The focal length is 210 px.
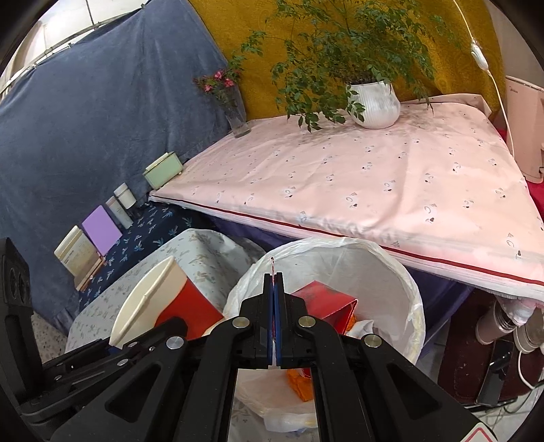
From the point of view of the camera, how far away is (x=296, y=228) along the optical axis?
34.0 cm

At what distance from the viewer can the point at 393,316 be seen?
0.253m

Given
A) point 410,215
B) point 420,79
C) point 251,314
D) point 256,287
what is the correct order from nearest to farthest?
point 251,314 → point 410,215 → point 256,287 → point 420,79

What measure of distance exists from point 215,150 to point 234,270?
701mm

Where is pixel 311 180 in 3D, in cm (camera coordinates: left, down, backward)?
(-7.4, -9.6, -40.4)

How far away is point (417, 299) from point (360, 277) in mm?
128

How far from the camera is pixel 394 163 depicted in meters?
0.343

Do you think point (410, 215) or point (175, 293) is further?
point (410, 215)

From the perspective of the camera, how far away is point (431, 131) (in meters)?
0.380

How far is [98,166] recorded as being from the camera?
2.468ft

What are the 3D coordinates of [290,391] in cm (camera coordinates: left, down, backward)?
(-2.6, 25.2, -25.5)

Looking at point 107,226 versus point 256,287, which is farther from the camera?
point 107,226

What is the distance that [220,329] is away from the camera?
73mm

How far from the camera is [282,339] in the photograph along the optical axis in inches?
2.84

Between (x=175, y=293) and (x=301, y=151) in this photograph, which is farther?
(x=301, y=151)

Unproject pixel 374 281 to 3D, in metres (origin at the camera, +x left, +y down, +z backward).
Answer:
(-0.147, 0.076, -0.276)

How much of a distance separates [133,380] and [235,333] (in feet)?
0.140

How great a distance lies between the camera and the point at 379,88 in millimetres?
403

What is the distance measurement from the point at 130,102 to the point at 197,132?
1.466 feet

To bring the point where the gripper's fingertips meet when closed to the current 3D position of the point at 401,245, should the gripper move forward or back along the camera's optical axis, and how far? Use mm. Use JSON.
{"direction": "forward", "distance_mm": 93}

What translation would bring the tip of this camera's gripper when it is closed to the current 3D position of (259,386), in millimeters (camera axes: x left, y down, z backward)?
(18, 154, -74)

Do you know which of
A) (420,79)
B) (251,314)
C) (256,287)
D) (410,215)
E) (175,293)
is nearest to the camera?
(251,314)

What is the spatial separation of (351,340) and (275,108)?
45.75 inches

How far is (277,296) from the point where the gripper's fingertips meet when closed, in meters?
0.031

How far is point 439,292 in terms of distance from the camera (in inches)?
16.38

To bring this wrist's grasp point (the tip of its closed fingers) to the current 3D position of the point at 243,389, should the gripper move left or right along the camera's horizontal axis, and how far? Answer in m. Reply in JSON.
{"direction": "left", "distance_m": 0.034}

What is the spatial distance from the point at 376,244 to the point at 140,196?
1.138m
